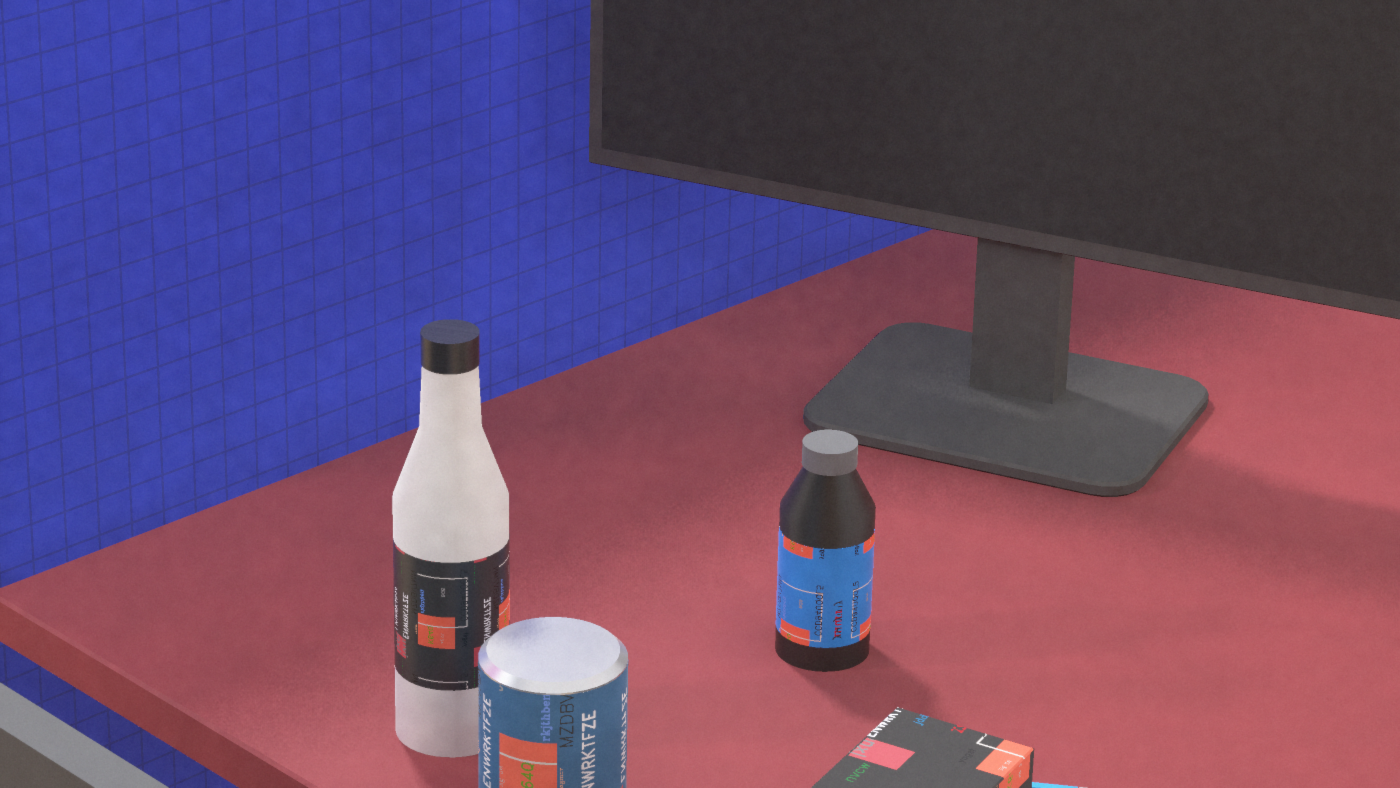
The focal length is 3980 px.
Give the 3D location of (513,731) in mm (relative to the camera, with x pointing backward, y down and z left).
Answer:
(-1946, 165, 91)

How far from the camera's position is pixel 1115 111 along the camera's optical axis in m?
2.355

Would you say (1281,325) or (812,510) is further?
(1281,325)

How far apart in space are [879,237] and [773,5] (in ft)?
1.512

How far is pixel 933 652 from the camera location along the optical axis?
2.194 metres

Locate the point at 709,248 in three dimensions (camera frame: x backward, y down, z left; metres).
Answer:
(-2.731, -0.100, -0.007)

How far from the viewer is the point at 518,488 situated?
93.05 inches

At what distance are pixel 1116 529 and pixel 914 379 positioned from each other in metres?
0.211

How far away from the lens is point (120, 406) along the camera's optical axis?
239.6 centimetres

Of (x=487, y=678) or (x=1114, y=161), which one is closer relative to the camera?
(x=487, y=678)

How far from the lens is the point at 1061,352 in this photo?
2457 mm

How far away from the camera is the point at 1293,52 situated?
2.293m

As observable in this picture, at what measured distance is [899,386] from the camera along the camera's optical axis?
97.63 inches

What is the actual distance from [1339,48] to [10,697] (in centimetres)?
103.5

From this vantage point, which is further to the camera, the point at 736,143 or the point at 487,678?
the point at 736,143

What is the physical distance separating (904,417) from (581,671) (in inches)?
21.38

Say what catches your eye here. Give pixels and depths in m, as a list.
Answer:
- monitor (1036, 175): 2.393 m

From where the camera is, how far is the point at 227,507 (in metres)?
2.333
